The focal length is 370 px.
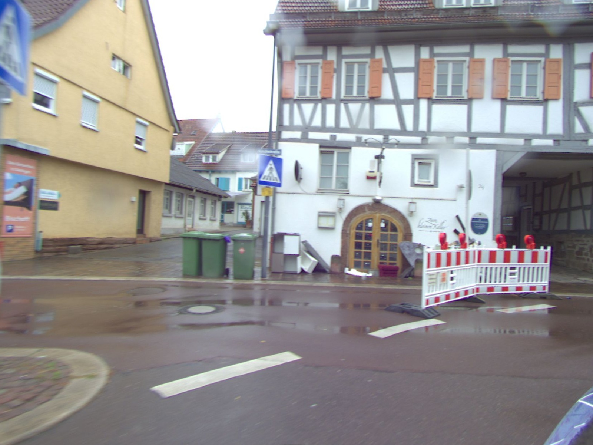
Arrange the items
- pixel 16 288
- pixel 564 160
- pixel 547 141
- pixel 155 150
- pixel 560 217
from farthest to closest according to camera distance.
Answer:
1. pixel 155 150
2. pixel 560 217
3. pixel 564 160
4. pixel 547 141
5. pixel 16 288

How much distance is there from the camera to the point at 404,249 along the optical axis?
423 inches

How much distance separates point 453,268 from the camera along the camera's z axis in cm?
670

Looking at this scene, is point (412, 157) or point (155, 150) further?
point (155, 150)

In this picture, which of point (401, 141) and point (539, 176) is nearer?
point (401, 141)

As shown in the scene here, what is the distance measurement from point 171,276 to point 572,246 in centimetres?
1349

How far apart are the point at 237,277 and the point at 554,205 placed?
42.2 ft

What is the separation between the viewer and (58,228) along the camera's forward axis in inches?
504

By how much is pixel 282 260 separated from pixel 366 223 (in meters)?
2.82

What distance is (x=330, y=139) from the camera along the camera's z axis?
1125 centimetres

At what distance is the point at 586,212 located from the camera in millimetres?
12439

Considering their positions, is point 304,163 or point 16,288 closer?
point 16,288

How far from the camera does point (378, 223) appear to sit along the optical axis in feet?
36.0

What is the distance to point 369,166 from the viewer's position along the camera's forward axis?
11.0 m

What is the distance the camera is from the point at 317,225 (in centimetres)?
1121

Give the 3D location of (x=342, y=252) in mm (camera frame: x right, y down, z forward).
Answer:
(1396, 883, 11174)

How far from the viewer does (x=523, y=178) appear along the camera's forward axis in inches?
623

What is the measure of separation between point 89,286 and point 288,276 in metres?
4.98

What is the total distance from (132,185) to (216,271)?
31.4 ft

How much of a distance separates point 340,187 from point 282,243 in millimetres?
2500

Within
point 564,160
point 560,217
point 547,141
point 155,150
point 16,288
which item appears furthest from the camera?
point 155,150

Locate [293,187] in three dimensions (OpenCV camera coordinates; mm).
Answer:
(-92, -1043, 11309)

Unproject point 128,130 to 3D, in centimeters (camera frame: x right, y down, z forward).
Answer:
(-720, -380, 1569)
